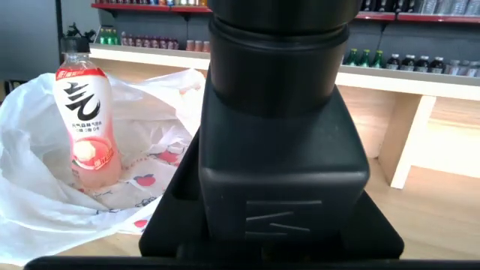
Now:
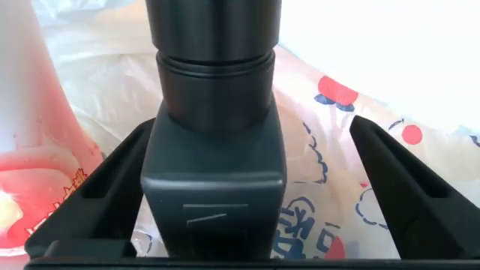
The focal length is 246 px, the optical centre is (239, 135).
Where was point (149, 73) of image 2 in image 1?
[145, 128]
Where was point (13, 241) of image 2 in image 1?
[85, 163]
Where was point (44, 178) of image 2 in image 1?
[99, 145]
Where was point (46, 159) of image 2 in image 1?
[101, 139]
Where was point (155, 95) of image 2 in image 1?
[146, 138]
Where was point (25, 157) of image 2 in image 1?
[97, 137]
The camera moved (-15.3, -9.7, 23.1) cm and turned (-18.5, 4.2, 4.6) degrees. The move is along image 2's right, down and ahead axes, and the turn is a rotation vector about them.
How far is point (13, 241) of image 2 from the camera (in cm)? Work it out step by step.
In image 1: (85, 163)
Lens distortion: small
With the camera's turn undone = (85, 163) rotated by (18.5, -4.2, -4.6) degrees = (57, 96)
Parallax in y = 96 - 241 = -145 px
Pixels from centre = 96 - 135 = -39 px
Depth = (focal length × move down - pixels from centre × move ahead) / parallax = (246 × (-9.7) - (-39) × 23.1) / (-145) = (-2386.2 - (-900.9)) / (-145) = -1485.3 / (-145) = 10.2 cm
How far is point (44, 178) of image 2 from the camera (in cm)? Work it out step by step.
In image 1: (99, 145)
Lens distortion: small
With the camera's turn undone = (99, 145) rotated by (18.5, -4.2, -4.6) degrees = (67, 75)
Parallax in y = 75 - 178 = -103 px
Pixels from centre = 75 - 135 = -60 px
Depth = (focal length × move down - pixels from centre × move ahead) / parallax = (246 × (-9.7) - (-60) × 23.1) / (-103) = (-2386.2 - (-1386)) / (-103) = -1000.2 / (-103) = 9.7 cm
